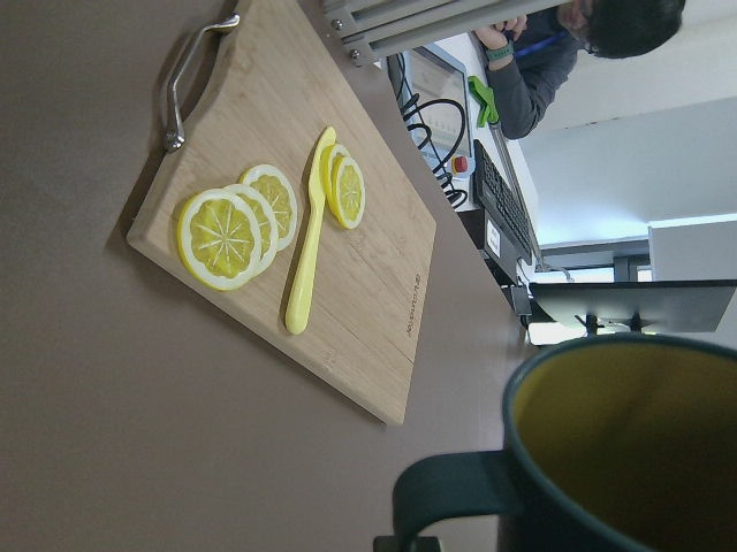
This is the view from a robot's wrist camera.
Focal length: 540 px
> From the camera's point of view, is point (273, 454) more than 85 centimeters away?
no
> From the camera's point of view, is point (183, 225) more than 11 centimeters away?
yes
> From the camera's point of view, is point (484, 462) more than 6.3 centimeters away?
yes
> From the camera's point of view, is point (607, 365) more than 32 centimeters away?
no
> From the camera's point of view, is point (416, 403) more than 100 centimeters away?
no
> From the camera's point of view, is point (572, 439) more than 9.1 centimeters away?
yes
